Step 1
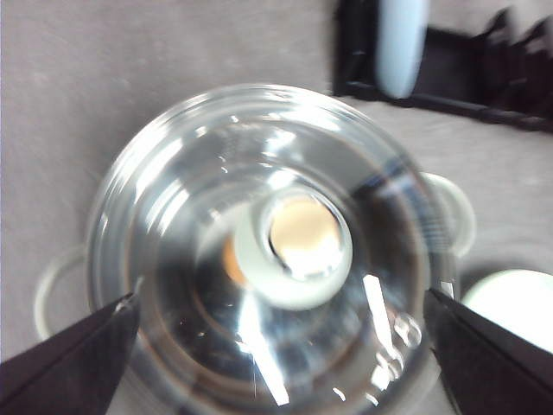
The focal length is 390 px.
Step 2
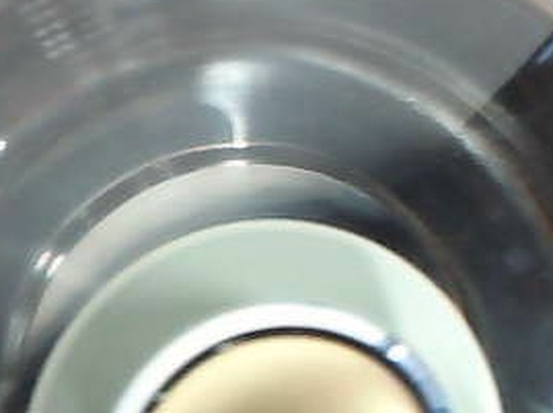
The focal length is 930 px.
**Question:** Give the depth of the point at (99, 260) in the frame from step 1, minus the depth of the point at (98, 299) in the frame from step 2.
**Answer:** 108 mm

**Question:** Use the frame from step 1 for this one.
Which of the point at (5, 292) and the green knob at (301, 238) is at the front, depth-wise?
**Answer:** The green knob at (301, 238)

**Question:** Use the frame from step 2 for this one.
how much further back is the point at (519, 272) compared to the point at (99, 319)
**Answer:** 106 mm

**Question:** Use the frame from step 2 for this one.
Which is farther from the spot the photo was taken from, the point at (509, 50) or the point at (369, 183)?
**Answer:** The point at (369, 183)

